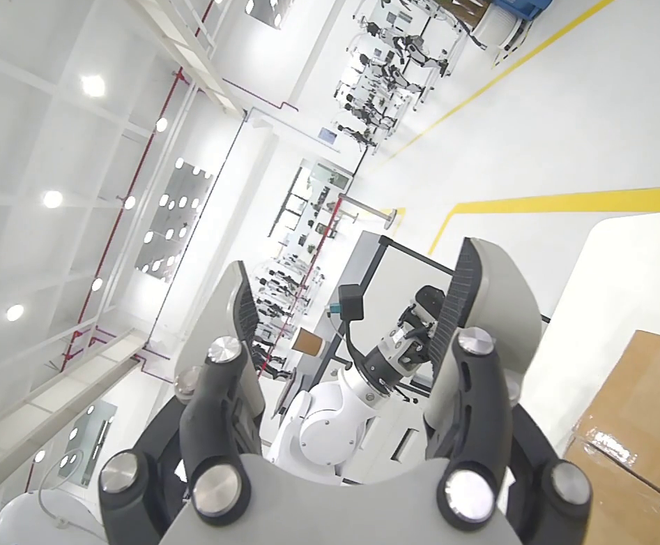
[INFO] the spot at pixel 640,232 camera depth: 52.1 cm
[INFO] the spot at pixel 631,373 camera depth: 30.2 cm
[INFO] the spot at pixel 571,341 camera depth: 57.3 cm
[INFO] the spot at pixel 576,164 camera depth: 158.1 cm
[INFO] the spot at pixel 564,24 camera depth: 220.0 cm
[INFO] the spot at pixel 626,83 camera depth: 144.4 cm
